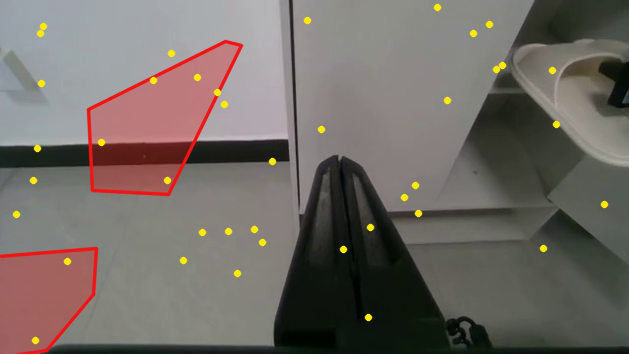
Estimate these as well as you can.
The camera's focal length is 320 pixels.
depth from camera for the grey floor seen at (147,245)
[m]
0.721 m.
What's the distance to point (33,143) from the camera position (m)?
0.799 m.
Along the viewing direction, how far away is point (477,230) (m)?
0.737 m.
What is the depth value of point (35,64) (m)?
0.663 m.
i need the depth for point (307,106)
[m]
0.427 m.
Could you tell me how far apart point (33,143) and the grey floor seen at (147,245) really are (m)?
0.417 m.
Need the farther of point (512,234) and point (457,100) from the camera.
Point (512,234).
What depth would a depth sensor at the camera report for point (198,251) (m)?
0.713 m.
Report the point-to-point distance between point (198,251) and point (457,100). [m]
0.597 m.
